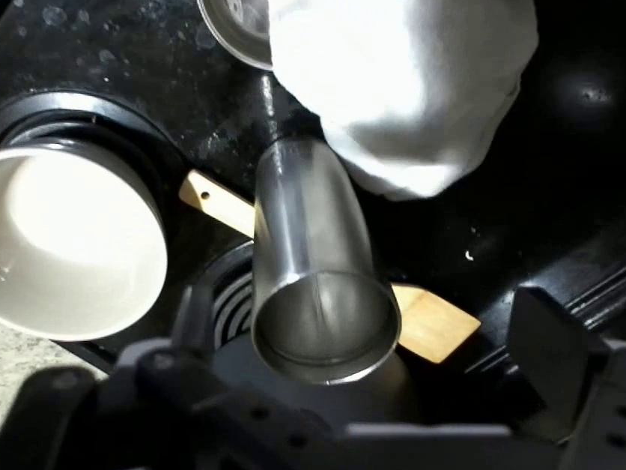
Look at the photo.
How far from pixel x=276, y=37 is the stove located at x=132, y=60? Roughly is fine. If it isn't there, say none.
12 cm.
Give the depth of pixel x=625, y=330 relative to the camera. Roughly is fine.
53 cm.
